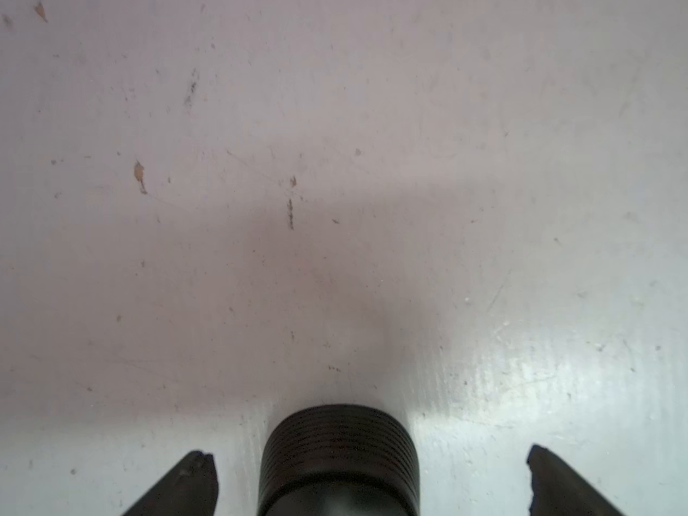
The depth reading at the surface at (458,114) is 13 cm.
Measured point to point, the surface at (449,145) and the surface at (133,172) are 12 cm apart.
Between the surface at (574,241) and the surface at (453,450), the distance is 9 cm.
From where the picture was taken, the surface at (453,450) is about 14 cm away.
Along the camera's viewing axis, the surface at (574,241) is 13 cm out.
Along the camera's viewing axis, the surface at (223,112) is 14 cm out.
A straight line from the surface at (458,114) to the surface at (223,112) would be 9 cm long.
